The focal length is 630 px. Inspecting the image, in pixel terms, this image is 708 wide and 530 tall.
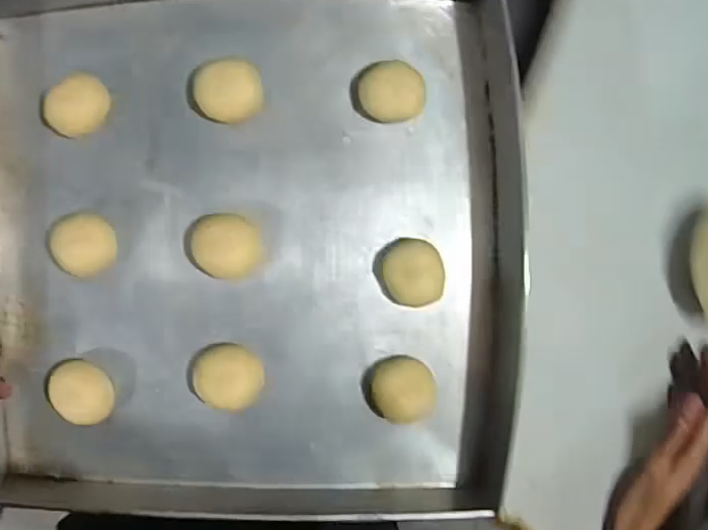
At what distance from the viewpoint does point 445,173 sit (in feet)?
1.777

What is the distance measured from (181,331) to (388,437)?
0.672ft

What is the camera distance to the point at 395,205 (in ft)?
1.754

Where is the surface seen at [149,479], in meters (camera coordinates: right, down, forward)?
(-0.181, 0.196, 0.528)

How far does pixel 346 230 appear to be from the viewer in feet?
1.746

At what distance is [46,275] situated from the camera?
0.485 metres

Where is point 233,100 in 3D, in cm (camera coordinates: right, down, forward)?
(-9.2, -13.5, 49.8)

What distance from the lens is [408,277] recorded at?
0.509 metres

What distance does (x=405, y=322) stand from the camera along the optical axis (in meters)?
0.542

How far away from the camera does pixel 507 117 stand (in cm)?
51.4

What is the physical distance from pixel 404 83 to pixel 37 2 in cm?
32.1

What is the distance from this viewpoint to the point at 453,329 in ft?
1.802

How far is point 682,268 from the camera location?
743mm

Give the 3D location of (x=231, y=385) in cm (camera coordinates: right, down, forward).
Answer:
(-10.0, 9.9, 50.3)
